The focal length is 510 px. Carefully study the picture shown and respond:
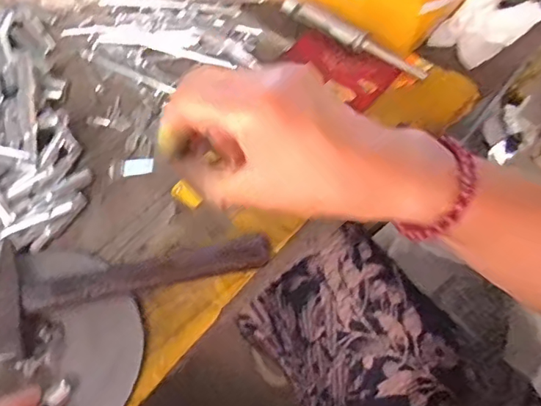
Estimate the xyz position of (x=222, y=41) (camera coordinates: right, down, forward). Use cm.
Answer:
(-4.3, -13.5, 43.4)

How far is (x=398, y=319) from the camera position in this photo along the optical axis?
1.481 feet

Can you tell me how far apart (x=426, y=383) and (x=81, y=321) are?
0.965 ft

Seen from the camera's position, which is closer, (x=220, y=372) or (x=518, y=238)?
(x=518, y=238)

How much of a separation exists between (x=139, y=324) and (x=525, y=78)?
1074 millimetres

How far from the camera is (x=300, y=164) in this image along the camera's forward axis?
0.903 feet

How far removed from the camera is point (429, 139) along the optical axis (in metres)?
0.31

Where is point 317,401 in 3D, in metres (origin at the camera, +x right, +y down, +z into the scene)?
(0.040, 0.181, 0.466)

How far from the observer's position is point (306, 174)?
0.914 ft

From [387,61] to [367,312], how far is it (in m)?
0.21

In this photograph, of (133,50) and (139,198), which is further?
(133,50)

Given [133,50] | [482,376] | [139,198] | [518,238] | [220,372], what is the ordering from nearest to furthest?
1. [518,238]
2. [139,198]
3. [133,50]
4. [482,376]
5. [220,372]

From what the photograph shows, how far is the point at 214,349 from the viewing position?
89.0 centimetres

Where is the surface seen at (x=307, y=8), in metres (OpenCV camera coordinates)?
(0.028, -0.165, 0.452)

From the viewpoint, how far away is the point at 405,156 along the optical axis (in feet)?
0.97

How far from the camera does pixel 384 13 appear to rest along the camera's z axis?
423 millimetres

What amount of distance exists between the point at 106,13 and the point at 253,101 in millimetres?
247

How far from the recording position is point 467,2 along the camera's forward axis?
458 mm

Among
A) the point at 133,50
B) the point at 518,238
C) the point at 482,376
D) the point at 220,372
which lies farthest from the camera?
the point at 220,372

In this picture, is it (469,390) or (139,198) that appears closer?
(139,198)

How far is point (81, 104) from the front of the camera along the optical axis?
39.9cm

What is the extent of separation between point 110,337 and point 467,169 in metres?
0.23

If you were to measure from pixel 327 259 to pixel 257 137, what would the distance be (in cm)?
20.3
